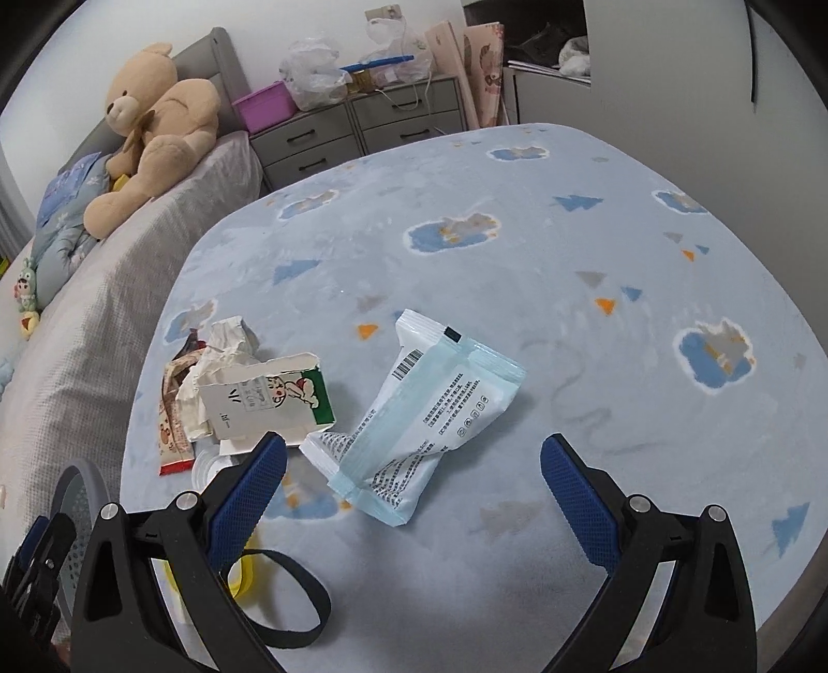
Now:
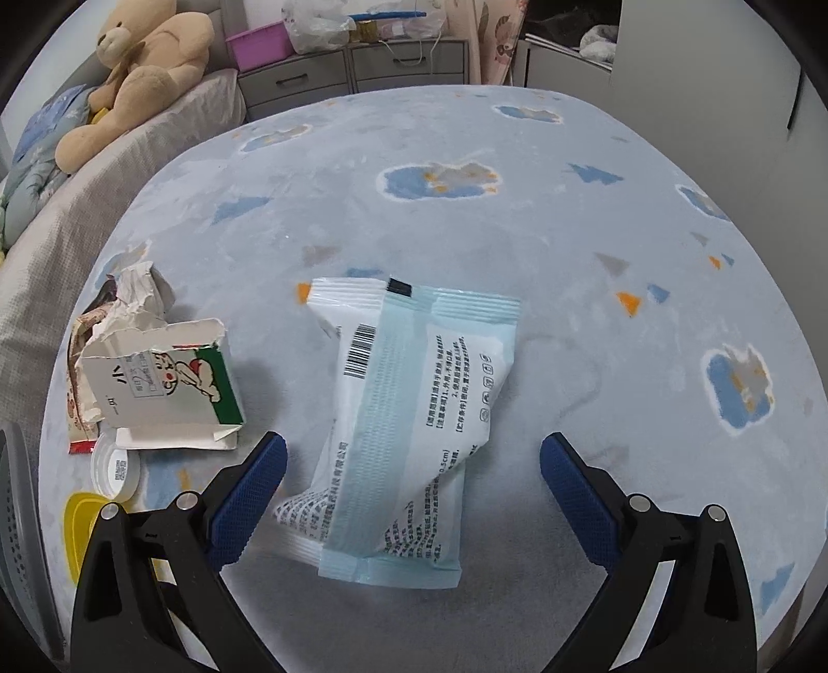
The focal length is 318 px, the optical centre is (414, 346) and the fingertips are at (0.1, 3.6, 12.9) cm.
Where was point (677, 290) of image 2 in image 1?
[649, 286]
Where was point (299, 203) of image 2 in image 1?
[345, 263]
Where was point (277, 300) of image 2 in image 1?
[343, 339]
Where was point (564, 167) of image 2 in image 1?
[550, 201]
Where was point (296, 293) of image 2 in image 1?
[358, 332]
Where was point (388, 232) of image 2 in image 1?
[419, 280]
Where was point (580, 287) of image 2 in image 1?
[566, 301]
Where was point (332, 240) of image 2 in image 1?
[378, 291]
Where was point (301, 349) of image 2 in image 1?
[368, 370]
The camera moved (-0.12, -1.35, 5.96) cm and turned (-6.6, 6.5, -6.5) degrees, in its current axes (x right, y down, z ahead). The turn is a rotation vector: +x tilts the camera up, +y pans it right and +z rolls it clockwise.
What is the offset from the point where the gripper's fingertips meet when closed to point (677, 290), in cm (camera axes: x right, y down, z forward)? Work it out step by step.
Match in image 1: (649, 286)
Lens distortion: too large to triangulate
Estimated depth ≈ 14.6 cm
Right of the camera ≈ 16.4 cm
Down from the camera ≈ -3.6 cm
From the fingertips = (right, down, depth) - fingertips = (16.4, -3.6, 14.6) - (0.1, 3.6, 12.9) = (16.3, -7.2, 1.7) cm
If I closed now, would that point be between the fingertips? no
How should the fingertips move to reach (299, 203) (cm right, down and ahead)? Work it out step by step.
Match in image 1: (345, 263)
Lens distortion: too large to triangulate
Estimated depth ≈ 19.7 cm
Right of the camera ≈ -8.1 cm
Down from the camera ≈ -10.1 cm
From the fingertips = (right, down, depth) - fingertips = (-8.1, -10.1, 19.7) - (0.1, 3.6, 12.9) = (-8.2, -13.7, 6.8) cm
If I closed now, would that point be between the fingertips? no
